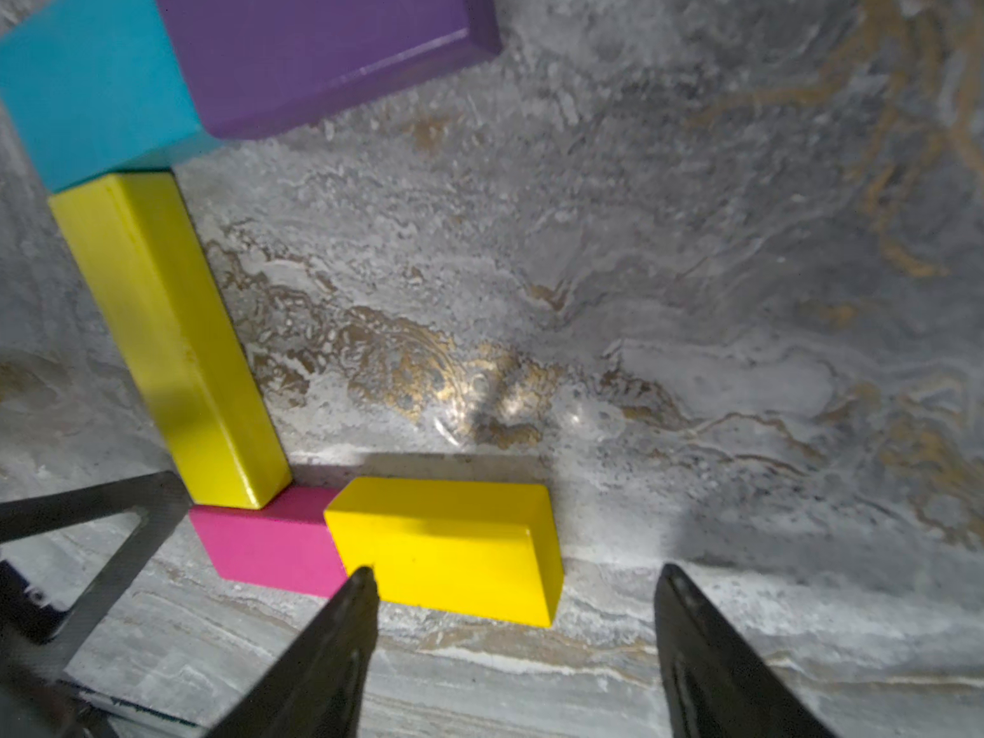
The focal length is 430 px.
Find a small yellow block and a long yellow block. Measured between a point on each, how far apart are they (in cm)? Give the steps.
Small yellow block: at (456, 543), depth ≈ 10.2 cm
Long yellow block: at (126, 225), depth ≈ 10.5 cm
Gap in the image plane ≈ 10.9 cm
Depth gap = 10.5 − 10.2 = 0.3 cm
Straight-line distance = √(gap in the image plane² + depth gap²) = √(10.9² + 0.3²) = 10.9 cm
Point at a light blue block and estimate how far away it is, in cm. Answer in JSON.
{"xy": [83, 68], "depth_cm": 9.3}
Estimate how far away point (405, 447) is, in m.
0.121
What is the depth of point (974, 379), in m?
0.074
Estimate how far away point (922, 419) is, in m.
0.078
